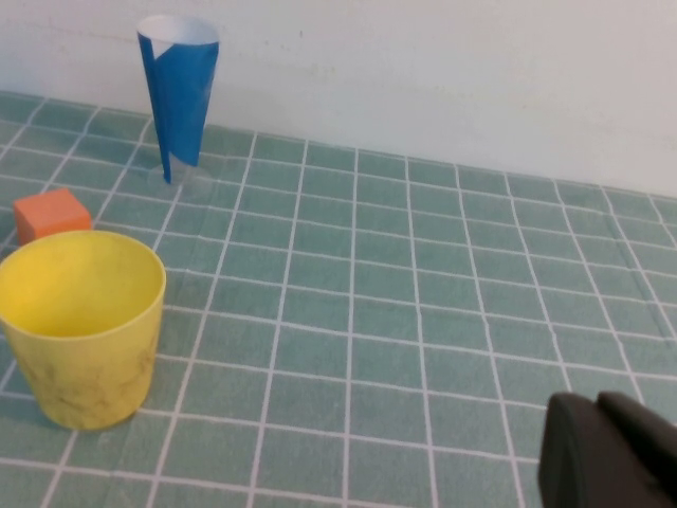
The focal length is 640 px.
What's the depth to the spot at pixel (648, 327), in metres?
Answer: about 0.425 metres
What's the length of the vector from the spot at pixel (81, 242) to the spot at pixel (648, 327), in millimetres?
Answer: about 353 millimetres
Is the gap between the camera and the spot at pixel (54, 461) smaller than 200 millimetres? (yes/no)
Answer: no
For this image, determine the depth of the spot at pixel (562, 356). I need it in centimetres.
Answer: about 39.3 centimetres
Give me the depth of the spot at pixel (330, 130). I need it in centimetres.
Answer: about 52.3 centimetres
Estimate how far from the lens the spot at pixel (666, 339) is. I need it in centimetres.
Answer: about 42.0 centimetres
